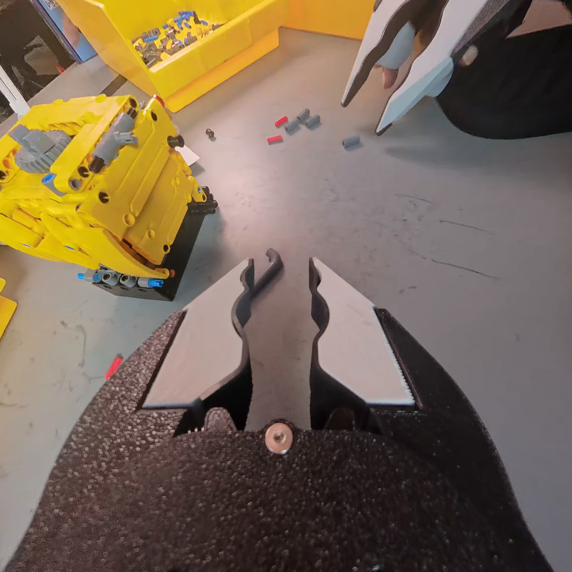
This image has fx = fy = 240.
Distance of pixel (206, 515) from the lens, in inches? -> 1.6 in
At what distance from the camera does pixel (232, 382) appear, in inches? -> 2.7 in
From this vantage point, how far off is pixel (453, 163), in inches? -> 8.2 in
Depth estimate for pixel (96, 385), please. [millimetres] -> 176 mm
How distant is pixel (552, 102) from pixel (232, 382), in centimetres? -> 31.6 cm
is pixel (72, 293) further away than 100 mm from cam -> yes
